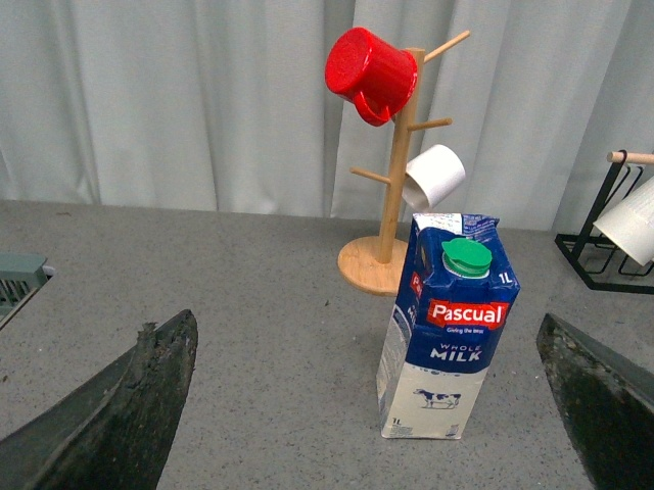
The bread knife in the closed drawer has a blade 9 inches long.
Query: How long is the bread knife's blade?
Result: The bread knife's blade is 9 inches long.
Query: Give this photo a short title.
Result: Milk carton beside a mug tree
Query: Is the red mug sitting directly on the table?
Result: No, the red mug is hanging on a wooden stand.
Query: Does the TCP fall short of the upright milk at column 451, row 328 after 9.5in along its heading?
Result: no
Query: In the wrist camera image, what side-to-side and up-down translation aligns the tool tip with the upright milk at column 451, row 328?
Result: 3.0in to the right, 4.7in down
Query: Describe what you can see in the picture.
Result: A blue and white milk carton stands on a grey surface in front of a wooden mug tree holding a red mug and a white mug, with a black rack at the right and a pale curtain behind.
